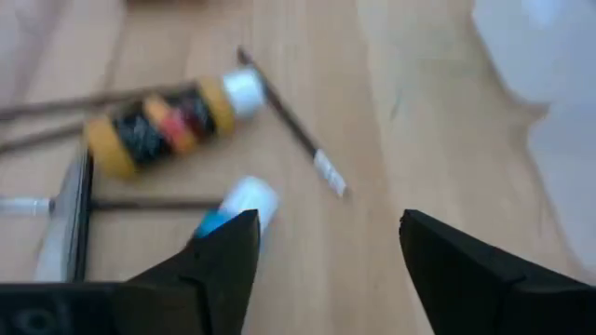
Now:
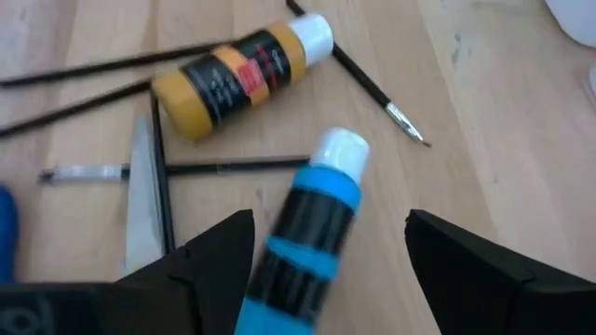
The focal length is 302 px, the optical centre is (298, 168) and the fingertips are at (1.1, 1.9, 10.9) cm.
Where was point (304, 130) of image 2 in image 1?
[232, 176]
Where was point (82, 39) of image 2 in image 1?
[44, 80]
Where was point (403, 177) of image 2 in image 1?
[320, 223]
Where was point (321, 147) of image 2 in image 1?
[232, 195]
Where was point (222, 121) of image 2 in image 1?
[147, 166]
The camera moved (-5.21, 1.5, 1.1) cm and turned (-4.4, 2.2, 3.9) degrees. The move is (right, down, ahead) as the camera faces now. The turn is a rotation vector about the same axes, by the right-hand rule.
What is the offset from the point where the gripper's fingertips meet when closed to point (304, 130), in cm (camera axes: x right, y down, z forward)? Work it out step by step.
In image 1: (232, 176)
Lens distortion: small
Without the rotation = (232, 176) rotated by (4.4, -2.2, -3.9) degrees = (220, 158)
Shift in x = 220 - 304 = -84 px
Pixels from centre = 220 - 298 = -78 px
Depth = (focal length * move right - pixels from centre * move ahead) / shift = (302 * (-5.21) - (-78) * 1.1) / (-84) = (-1573.42 - (-85.8)) / (-84) = -1487.62 / (-84) = 17.7 cm
Right of the camera = (x - centre x) * depth / focal length = (304 - 298) * 17.7 / 302 = 0.4 cm
Down from the camera = (y - centre y) * depth / focal length = (130 - 168) * 17.7 / 302 = -2.2 cm
From the fingertips = (right, down, depth) - fingertips = (0.4, -2.2, 17.7) - (1.1, 1.9, 10.9) = (-0.7, -4.1, 6.8) cm
Would closing now pinch that exact spot? no
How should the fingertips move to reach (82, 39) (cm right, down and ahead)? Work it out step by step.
In image 1: (44, 80)
Lens distortion: small
Without the rotation = (44, 80) rotated by (4.4, -2.2, -3.9) degrees = (10, 70)
Shift in x = 10 - 82 = -72 px
Pixels from centre = 10 - 298 = -288 px
Depth = (focal length * move right - pixels from centre * move ahead) / shift = (302 * (-5.21) - (-288) * 1.1) / (-72) = (-1573.42 - (-316.8)) / (-72) = -1256.62 / (-72) = 17.5 cm
Right of the camera ~ -12.7 cm
Down from the camera ~ -7.5 cm
From the fingertips = (right, down, depth) - fingertips = (-12.7, -7.5, 17.5) - (1.1, 1.9, 10.9) = (-13.8, -9.4, 6.6) cm
Would closing now pinch that exact spot? no
